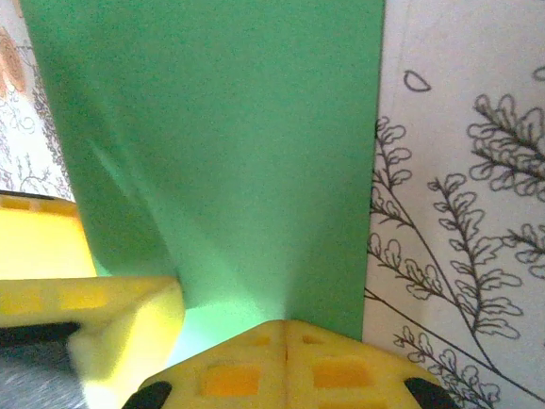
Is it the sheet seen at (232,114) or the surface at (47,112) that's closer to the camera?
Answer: the sheet seen at (232,114)
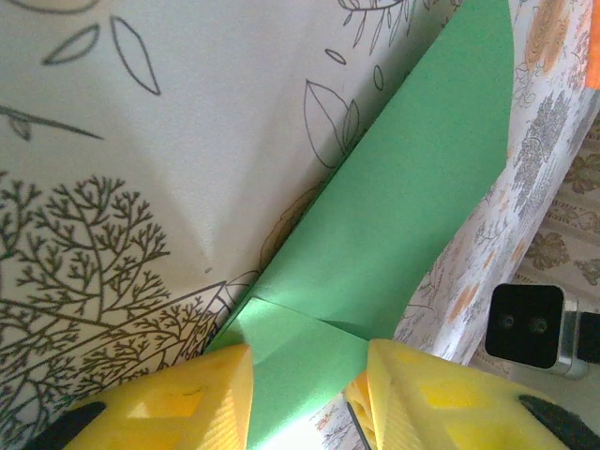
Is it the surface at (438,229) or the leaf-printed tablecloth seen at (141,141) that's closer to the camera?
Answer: the leaf-printed tablecloth seen at (141,141)
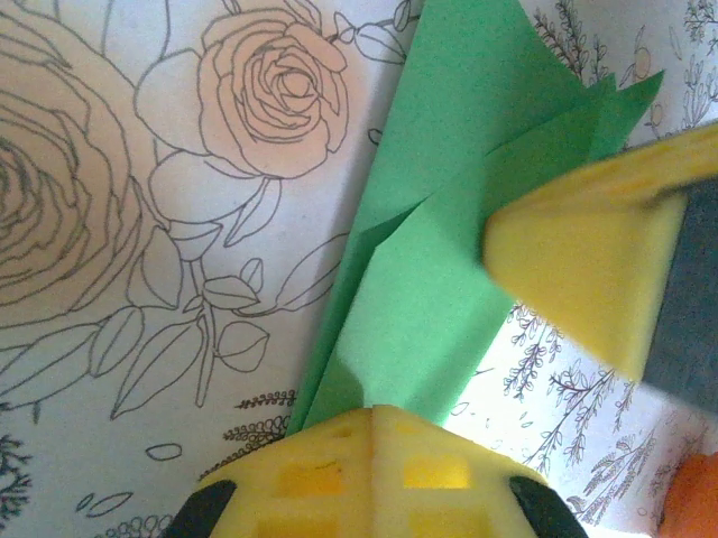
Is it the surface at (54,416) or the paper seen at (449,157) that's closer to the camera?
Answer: the surface at (54,416)
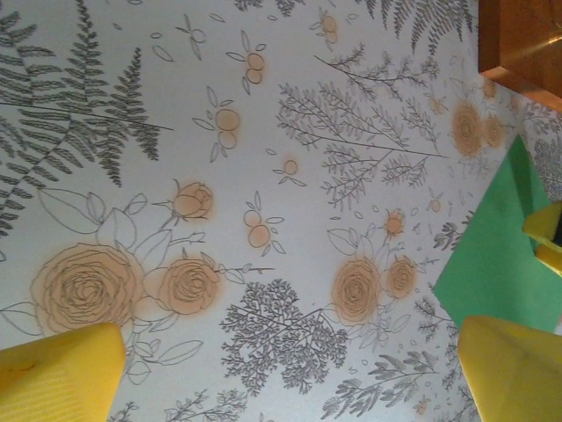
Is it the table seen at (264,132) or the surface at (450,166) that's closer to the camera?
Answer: the table seen at (264,132)
